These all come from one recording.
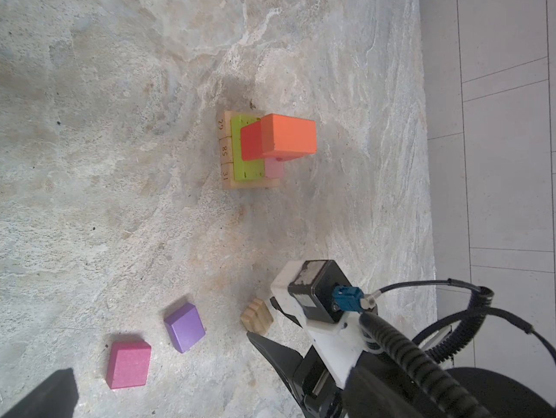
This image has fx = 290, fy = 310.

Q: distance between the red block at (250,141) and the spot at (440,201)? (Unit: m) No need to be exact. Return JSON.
{"result_m": 0.62}
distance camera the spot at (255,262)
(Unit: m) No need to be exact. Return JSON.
{"result_m": 0.33}
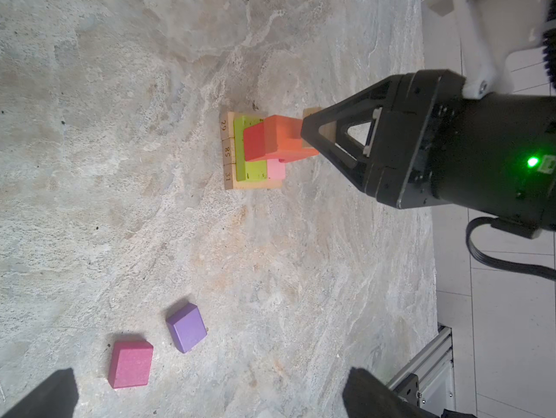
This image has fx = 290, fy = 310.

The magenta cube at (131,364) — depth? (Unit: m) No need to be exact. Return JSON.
{"result_m": 0.21}
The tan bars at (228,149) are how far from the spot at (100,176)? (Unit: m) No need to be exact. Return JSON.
{"result_m": 0.13}
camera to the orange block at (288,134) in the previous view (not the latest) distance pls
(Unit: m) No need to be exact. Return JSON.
{"result_m": 0.28}
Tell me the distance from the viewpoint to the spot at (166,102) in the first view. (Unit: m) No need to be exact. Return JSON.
{"result_m": 0.26}
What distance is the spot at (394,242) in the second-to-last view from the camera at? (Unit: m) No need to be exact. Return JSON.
{"result_m": 0.60}
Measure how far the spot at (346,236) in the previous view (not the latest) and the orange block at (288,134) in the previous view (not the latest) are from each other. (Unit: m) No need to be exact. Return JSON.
{"result_m": 0.24}
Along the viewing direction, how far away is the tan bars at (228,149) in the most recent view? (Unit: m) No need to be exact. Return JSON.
{"result_m": 0.30}
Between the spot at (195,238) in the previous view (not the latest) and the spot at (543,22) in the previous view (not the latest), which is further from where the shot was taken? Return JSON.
{"result": "spot at (543,22) in the previous view (not the latest)"}
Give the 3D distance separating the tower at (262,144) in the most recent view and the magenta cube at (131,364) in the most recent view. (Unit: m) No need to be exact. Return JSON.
{"result_m": 0.21}
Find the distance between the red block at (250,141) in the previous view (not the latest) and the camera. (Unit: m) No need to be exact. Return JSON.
{"result_m": 0.29}
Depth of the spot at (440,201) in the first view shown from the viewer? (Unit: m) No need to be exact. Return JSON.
{"result_m": 0.77}
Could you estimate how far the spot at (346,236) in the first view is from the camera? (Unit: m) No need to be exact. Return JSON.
{"result_m": 0.48}
